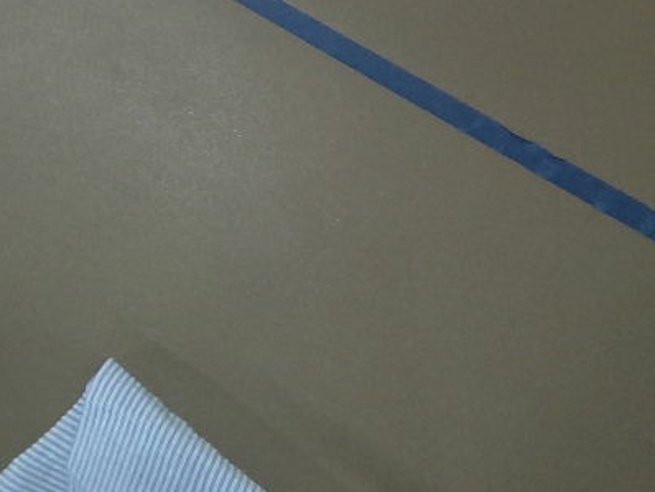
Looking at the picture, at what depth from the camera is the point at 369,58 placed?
29.5 cm

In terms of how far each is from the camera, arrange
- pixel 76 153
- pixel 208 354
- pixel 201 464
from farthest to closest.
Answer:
pixel 76 153, pixel 208 354, pixel 201 464

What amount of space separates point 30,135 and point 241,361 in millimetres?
127

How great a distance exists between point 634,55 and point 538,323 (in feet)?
0.35

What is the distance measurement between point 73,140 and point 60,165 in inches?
0.45

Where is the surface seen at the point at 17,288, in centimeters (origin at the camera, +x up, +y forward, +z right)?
(-1.6, 28.4, -11.8)

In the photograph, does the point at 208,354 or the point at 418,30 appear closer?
the point at 208,354

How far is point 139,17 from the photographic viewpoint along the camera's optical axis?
308 millimetres

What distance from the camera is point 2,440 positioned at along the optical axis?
27.0cm

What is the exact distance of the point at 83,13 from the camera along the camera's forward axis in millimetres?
311

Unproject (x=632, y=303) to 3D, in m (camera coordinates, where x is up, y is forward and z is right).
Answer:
(-0.019, 0.265, 0.103)

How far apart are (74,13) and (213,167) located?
9.4 centimetres

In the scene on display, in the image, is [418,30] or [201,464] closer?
[201,464]

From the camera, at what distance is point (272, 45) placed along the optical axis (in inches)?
11.82

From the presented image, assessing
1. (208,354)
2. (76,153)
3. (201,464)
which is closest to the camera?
(201,464)

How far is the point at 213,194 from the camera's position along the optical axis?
28.7 centimetres

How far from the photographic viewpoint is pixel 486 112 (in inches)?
11.27

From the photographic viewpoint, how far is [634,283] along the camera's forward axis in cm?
26.7

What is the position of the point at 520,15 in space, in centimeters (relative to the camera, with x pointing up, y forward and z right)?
(8.8, 29.5, 7.4)

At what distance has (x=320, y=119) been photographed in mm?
291

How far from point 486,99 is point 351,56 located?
54 mm

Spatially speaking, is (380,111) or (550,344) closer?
(550,344)

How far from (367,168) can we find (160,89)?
9.0cm
